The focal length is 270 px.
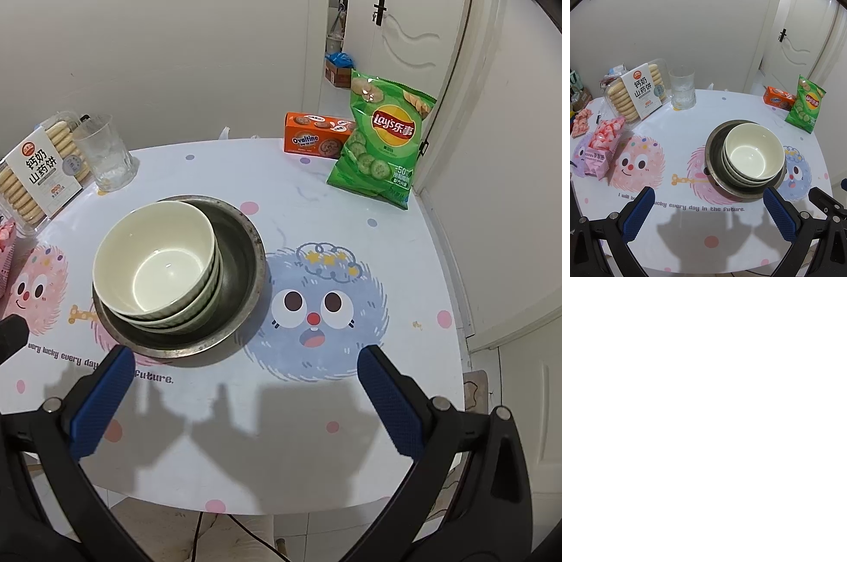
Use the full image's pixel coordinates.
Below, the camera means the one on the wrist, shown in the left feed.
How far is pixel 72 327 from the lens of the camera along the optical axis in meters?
0.257

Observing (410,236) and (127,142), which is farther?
(127,142)

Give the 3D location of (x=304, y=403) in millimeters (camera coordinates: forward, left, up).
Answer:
(250, -27, -125)

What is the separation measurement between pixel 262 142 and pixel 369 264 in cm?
27.6

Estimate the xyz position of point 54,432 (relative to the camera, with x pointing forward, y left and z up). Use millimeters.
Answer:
(46, 63, -46)

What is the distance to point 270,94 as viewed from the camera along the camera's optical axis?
822 millimetres

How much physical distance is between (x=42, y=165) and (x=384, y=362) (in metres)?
0.503

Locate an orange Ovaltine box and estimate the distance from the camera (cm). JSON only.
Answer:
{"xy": [317, 139], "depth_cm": 37.4}

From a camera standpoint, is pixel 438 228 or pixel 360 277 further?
pixel 438 228

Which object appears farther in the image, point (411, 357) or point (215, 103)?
point (215, 103)

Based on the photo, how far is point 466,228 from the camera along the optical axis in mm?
1035

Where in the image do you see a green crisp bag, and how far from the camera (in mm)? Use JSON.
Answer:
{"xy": [382, 139], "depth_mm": 311}

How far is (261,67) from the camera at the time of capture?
71.6 cm

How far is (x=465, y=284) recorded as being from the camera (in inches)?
42.20

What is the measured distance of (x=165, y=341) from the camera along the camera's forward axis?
0.757ft

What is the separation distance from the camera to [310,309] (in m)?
0.294

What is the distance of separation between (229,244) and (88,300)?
20.0 centimetres

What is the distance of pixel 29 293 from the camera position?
26.7cm

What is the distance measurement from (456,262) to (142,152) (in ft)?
4.484
